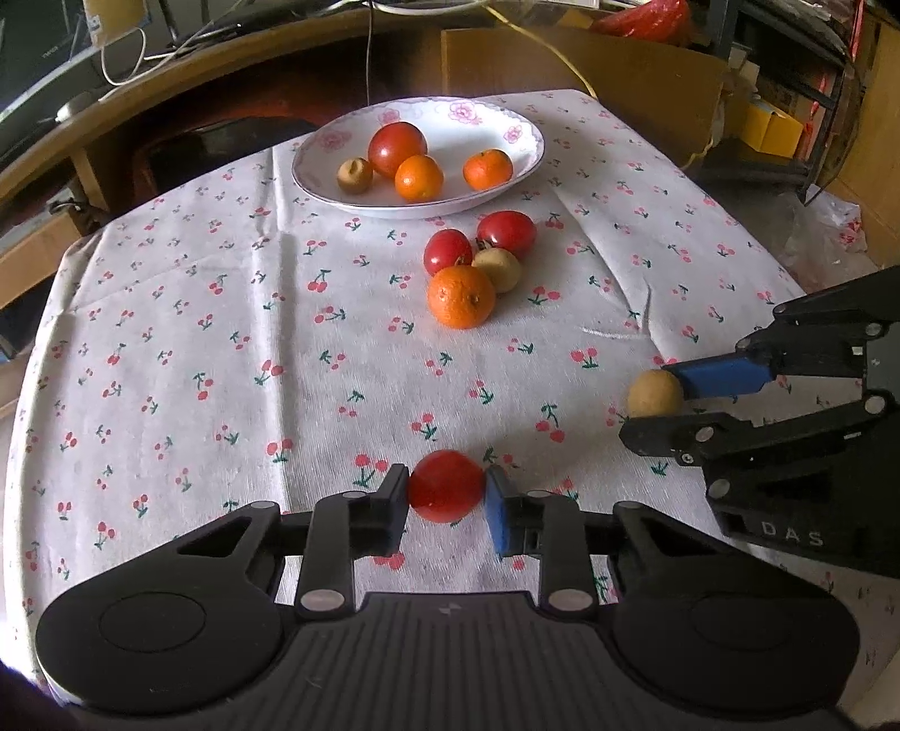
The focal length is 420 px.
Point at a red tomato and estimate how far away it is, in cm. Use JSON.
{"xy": [446, 485], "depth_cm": 13.9}
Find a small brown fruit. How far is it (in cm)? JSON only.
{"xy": [498, 269], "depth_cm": 20.8}
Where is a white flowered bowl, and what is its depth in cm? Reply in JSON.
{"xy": [523, 132], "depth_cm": 27.7}
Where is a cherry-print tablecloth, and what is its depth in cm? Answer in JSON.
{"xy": [197, 338], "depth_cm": 21.7}
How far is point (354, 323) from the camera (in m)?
0.218
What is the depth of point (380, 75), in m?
0.492
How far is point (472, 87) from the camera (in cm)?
36.7
